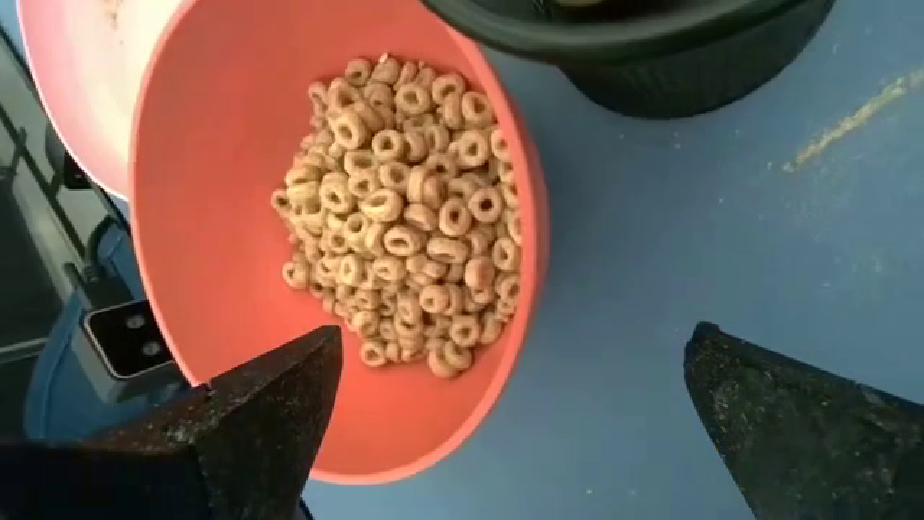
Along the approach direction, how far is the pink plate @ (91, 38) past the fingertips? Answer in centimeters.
19.0 cm
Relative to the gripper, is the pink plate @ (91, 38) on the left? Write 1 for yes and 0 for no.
1
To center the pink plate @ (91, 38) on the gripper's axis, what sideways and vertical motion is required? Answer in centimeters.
left 22.1 cm, then up 8.3 cm
